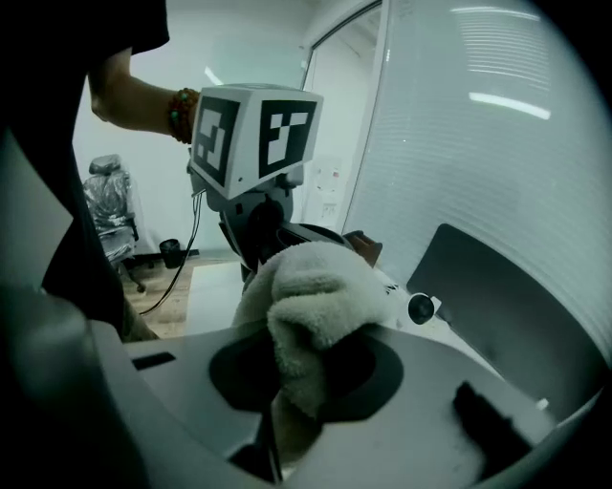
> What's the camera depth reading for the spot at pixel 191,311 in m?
0.237 metres.
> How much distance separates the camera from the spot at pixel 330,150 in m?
1.609 metres.
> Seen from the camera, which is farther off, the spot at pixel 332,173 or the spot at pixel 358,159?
The spot at pixel 332,173.
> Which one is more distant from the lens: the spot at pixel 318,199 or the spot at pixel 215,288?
The spot at pixel 318,199.
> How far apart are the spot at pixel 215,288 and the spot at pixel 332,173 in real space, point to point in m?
1.795 metres.
